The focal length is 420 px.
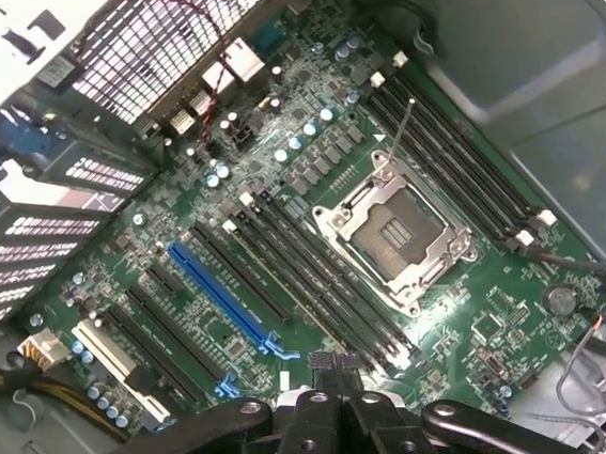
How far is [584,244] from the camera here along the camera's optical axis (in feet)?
0.962

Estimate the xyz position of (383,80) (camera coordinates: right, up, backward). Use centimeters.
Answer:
(5.2, 9.4, -27.3)

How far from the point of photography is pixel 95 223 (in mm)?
274

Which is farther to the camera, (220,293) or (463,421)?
(220,293)

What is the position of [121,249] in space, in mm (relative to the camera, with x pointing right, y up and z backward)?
(-125, -16, -289)

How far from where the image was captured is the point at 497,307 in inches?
11.52

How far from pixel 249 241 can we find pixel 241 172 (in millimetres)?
49

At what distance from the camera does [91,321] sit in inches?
11.08

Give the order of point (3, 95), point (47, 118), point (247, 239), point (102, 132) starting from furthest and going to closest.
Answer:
point (247, 239)
point (102, 132)
point (47, 118)
point (3, 95)

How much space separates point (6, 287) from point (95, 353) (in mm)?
68

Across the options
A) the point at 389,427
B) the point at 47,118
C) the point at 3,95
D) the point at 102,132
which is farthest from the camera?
the point at 102,132

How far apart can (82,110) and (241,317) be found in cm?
15.5

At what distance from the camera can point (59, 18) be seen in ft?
0.461

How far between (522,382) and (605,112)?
18.7 centimetres

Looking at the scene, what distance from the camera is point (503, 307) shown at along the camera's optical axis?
29.3cm

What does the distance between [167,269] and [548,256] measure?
0.815ft

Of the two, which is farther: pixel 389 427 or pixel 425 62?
pixel 425 62

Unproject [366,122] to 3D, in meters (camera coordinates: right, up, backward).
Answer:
(0.043, 0.072, -0.292)

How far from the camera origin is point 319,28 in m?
0.292

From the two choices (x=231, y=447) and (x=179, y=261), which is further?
(x=179, y=261)

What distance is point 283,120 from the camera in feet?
0.955

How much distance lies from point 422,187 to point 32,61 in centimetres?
23.2

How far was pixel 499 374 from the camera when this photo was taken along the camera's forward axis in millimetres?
280
